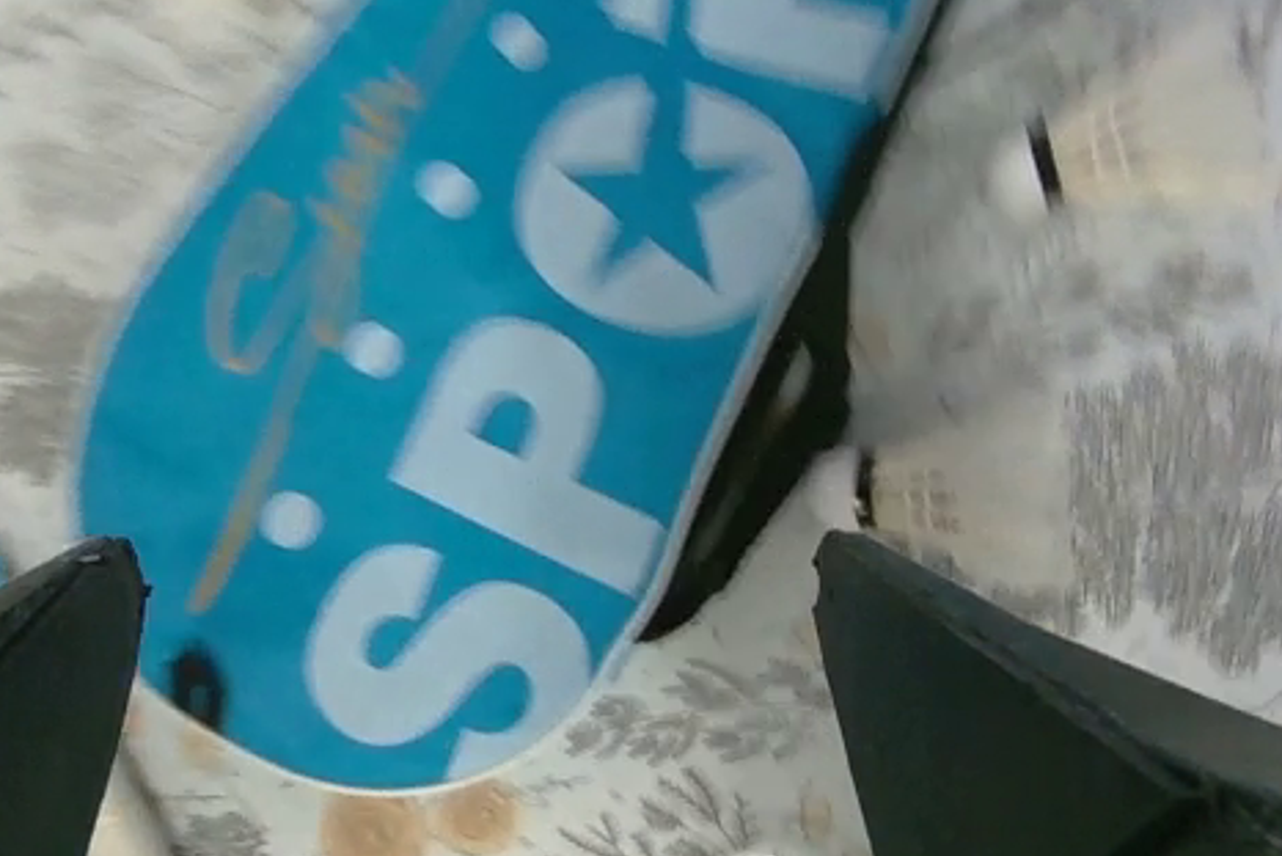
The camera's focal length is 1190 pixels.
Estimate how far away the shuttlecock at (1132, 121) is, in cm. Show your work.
True size ~ 7.7 cm
Opposite edges: (1027, 129), (1258, 112)
Size in the image = sqrt((1258 - 1027)**2 + (129 - 112)**2) = 232 px
Distance from the camera = focal length * true size / size in the image = 1190 * 7.7 / 232 = 39.5 cm
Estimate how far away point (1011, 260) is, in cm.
40.6
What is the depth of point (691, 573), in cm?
40.1
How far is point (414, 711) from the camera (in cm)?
42.6
